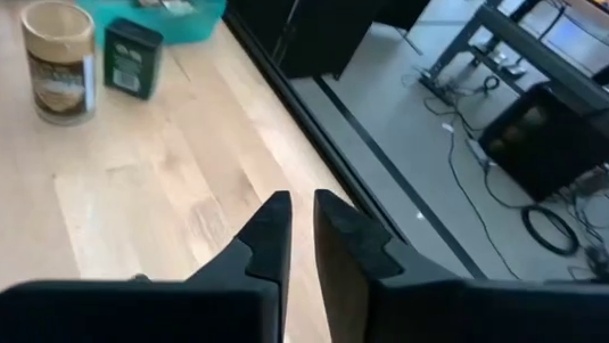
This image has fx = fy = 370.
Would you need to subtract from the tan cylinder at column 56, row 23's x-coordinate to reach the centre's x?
no
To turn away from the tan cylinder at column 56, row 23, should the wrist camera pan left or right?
right
